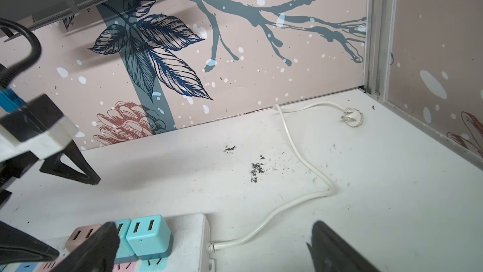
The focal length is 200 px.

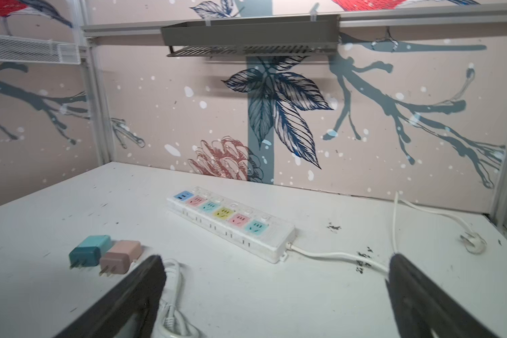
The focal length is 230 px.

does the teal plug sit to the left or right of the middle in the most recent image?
left
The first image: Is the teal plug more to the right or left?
left
